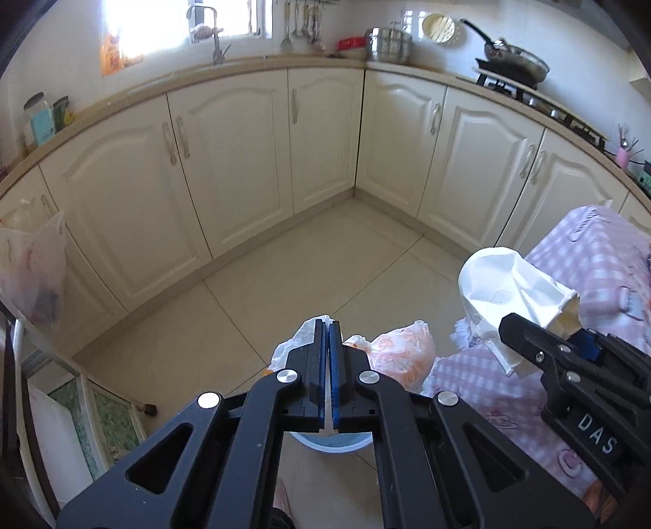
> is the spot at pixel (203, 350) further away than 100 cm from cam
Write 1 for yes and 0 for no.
0
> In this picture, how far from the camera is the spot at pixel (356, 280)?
101 cm
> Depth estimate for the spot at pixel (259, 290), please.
96 cm
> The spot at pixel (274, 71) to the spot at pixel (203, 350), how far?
99 cm
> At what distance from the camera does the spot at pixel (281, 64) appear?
65 cm
